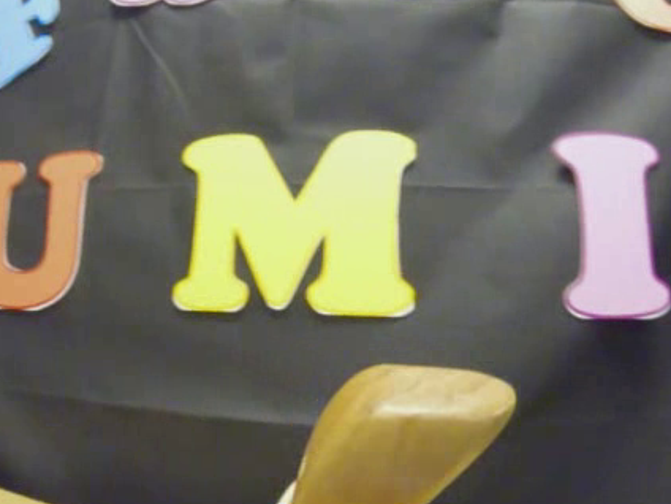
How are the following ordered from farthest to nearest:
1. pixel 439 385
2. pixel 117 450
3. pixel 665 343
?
pixel 117 450 > pixel 665 343 > pixel 439 385

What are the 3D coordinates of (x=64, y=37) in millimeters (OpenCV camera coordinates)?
(-515, -498, 811)

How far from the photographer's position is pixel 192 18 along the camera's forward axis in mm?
811

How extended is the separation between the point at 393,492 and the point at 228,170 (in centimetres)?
74.3

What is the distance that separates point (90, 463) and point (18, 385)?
20.3 centimetres

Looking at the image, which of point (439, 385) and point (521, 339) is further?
point (521, 339)

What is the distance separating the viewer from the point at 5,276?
753 mm

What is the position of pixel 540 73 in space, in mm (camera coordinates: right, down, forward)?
(327, -337, 735)

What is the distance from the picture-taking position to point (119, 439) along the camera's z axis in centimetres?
71.3

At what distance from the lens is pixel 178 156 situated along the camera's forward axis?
2.566ft

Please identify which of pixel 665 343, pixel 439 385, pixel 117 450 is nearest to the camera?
pixel 439 385

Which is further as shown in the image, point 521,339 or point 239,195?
point 239,195

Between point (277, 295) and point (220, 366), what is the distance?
5.82 inches

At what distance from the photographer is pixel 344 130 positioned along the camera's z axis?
0.770 metres

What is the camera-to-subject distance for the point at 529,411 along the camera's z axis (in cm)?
64.8

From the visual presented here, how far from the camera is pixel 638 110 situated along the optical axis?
689 mm

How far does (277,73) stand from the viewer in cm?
79.8

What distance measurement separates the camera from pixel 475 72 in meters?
0.755

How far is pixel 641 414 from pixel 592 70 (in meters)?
0.619

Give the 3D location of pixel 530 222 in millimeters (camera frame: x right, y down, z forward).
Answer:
(278, -54, 690)

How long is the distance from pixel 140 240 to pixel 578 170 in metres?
0.677

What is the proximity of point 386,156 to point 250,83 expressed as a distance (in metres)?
0.269
